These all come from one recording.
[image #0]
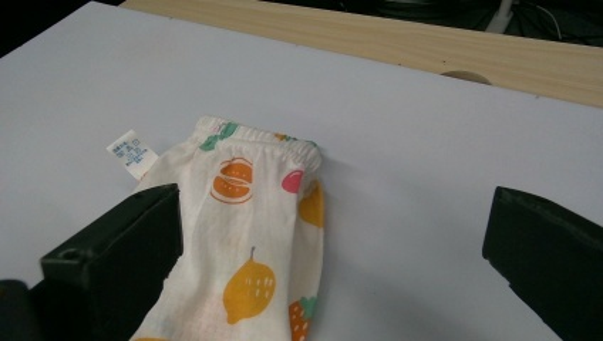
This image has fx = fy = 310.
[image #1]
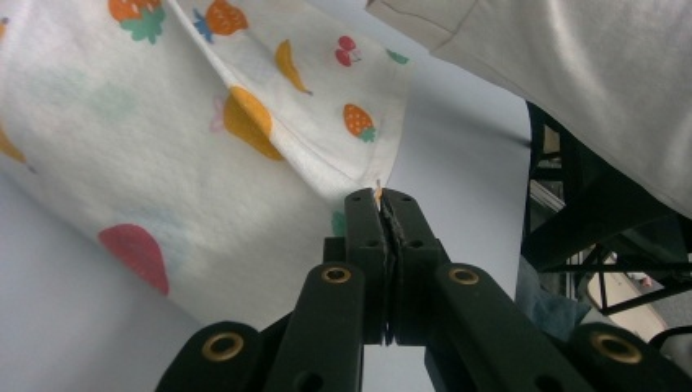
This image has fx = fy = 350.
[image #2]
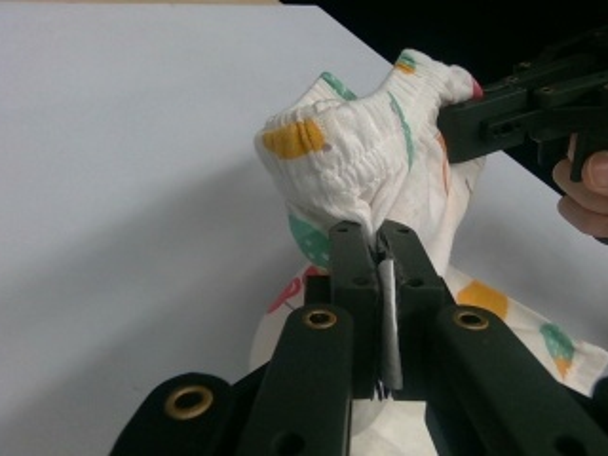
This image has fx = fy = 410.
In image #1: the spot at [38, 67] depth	15.0 cm
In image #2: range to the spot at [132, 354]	14.0 cm
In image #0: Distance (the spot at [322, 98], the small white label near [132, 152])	14.4 cm
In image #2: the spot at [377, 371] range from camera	8.0 cm
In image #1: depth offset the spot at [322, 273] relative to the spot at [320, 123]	-14.7 cm
